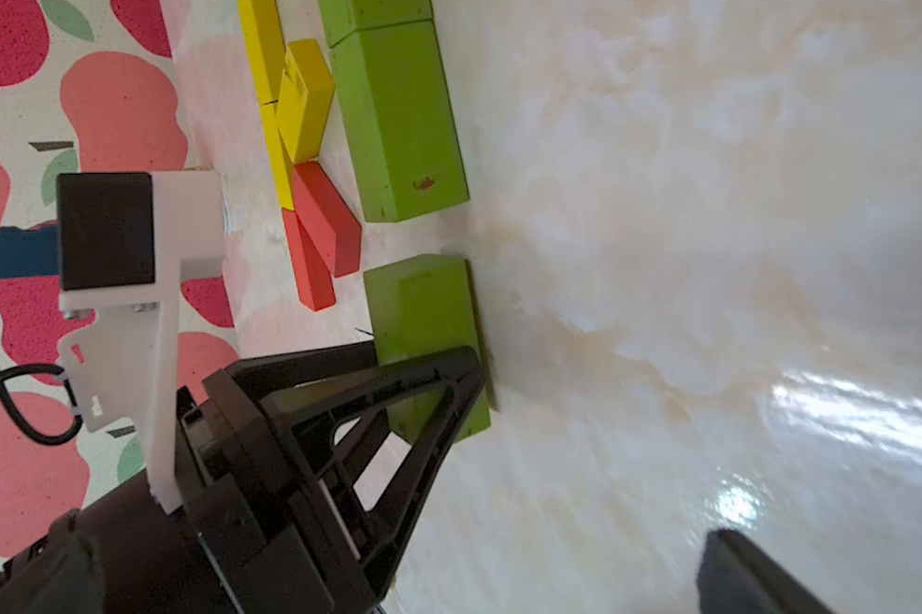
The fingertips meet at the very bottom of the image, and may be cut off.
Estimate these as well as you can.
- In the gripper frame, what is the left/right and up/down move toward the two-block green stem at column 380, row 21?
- 0.5 centimetres to the left; 4.9 centimetres up.
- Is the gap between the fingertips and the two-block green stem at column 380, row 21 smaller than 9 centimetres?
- No.
